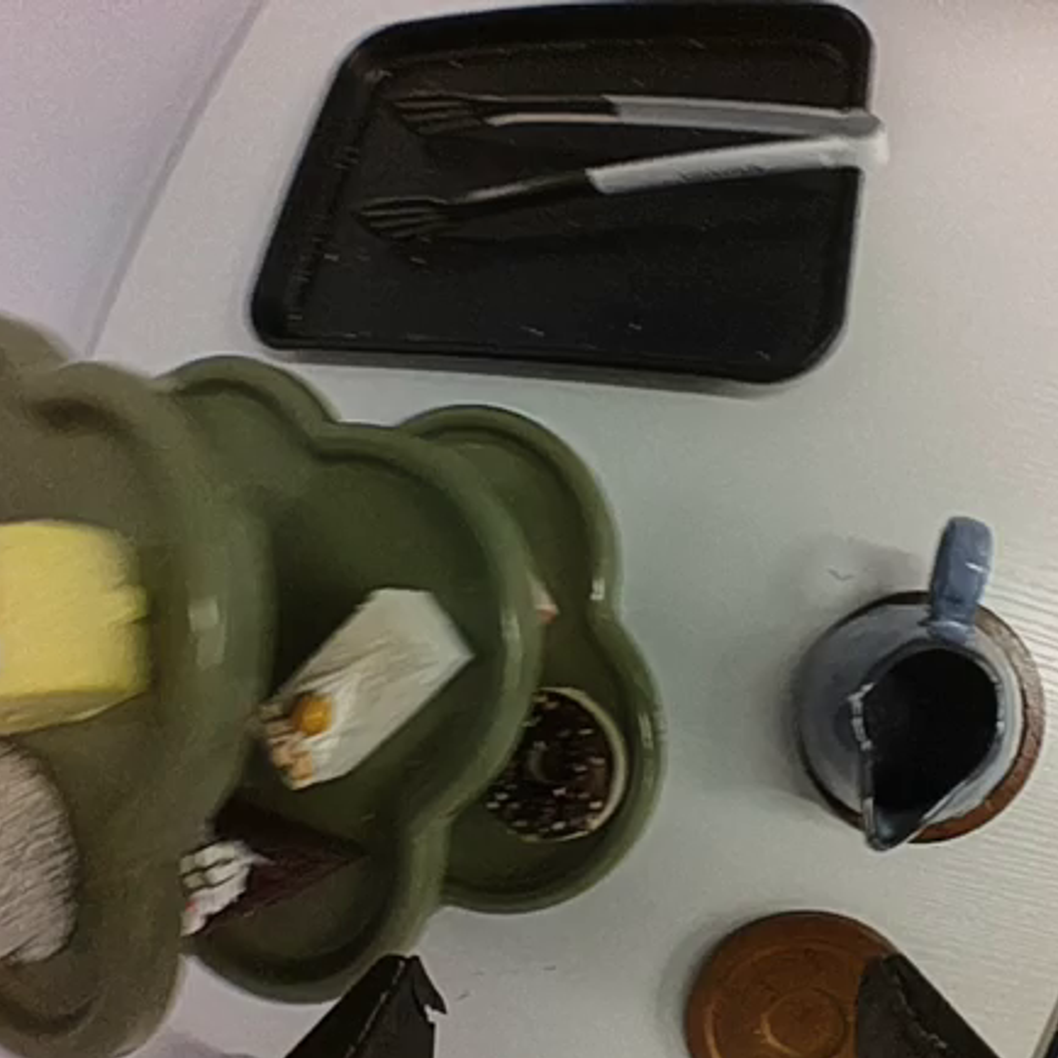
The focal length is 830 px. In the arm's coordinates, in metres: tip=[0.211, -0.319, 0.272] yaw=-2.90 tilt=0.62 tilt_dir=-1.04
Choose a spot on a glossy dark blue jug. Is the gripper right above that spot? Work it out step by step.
Glossy dark blue jug: pixel (930, 717)
Where the gripper would land: (779, 779)
Error right in the image ≈ 0.056 m
Error up in the image ≈ 0.028 m
Image right, in the arm's axes = (cos(yaw), sin(yaw)) = (cos(-2.90), sin(-2.90)) = (-0.971, -0.239)
Image up, in the arm's axes = (-sin(yaw), cos(yaw)) = (0.239, -0.971)
Move = error right × image right + error up × image up = 0.056 × (-0.971, -0.239) + 0.028 × (0.239, -0.971) = (-0.048, -0.041) m
Goal = tip + move = (0.211, -0.319) + (-0.048, -0.041) = (0.163, -0.360) m
Distance to move = √((-0.048)² + (-0.041)²) = 0.063 m
Lined up (within 0.02 m)? 0.063 ≥ 0.02, so no
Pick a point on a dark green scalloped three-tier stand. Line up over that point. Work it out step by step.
Dark green scalloped three-tier stand: pixel (479, 488)
Where the gripper would land: (779, 779)
Error right in the image ≈ -0.086 m
Error up in the image ≈ 0.104 m
Image right, in the arm's axes = (cos(yaw), sin(yaw)) = (cos(-2.90), sin(-2.90)) = (-0.971, -0.239)
Image up, in the arm's axes = (-sin(yaw), cos(yaw)) = (0.239, -0.971)
Move = error right × image right + error up × image up = -0.086 × (-0.971, -0.239) + 0.104 × (0.239, -0.971) = (0.108, -0.080) m
Goal = tip + move = (0.211, -0.319) + (0.108, -0.080) = (0.319, -0.399) m
Distance to move = √(0.108² + (-0.080)²) = 0.134 m
Lined up to begin with (within 0.02 m)? 0.134 ≥ 0.02, so no
